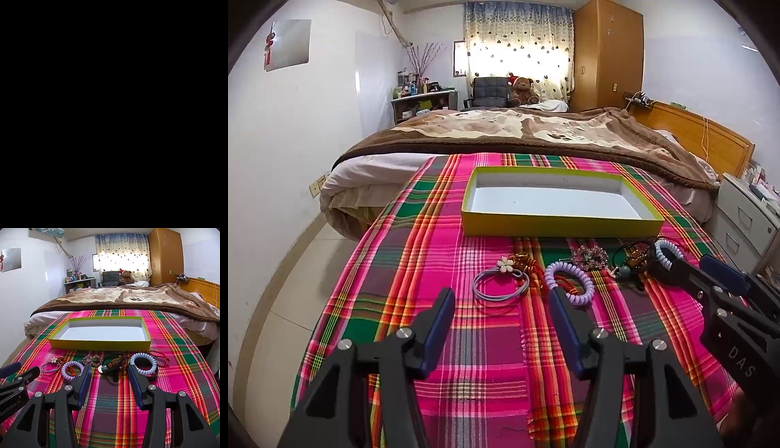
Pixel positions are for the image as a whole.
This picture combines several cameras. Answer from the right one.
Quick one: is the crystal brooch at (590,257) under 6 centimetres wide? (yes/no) yes
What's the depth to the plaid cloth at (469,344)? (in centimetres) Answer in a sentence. The estimated depth of the plaid cloth at (469,344) from the camera is 15.3 centimetres.
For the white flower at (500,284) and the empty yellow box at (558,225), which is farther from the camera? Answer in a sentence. Between the white flower at (500,284) and the empty yellow box at (558,225), the object deeper in the scene is the empty yellow box.
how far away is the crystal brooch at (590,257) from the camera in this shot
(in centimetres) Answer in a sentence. Looking through the camera, the crystal brooch at (590,257) is about 22.1 centimetres away.
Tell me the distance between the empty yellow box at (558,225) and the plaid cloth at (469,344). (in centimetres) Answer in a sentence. distance from the empty yellow box at (558,225) to the plaid cloth at (469,344) is roughly 16.2 centimetres
